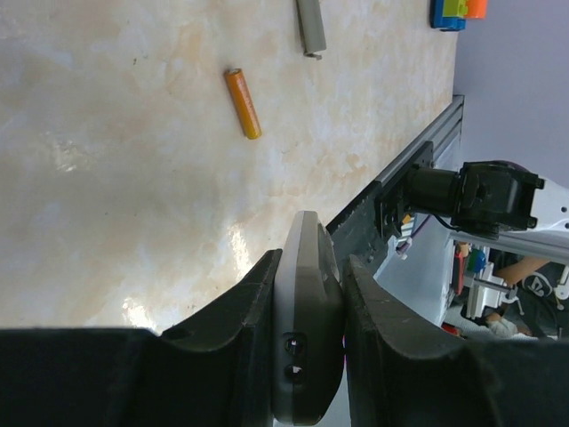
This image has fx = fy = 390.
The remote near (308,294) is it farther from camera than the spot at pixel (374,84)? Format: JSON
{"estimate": false}
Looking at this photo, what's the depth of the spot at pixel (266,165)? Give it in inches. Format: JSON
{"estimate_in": 10.7}
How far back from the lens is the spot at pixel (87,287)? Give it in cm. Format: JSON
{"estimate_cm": 18.3}
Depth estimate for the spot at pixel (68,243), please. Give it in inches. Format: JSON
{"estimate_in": 6.8}
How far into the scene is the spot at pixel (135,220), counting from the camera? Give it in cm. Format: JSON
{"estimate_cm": 19.7}
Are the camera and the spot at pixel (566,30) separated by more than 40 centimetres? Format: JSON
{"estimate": true}
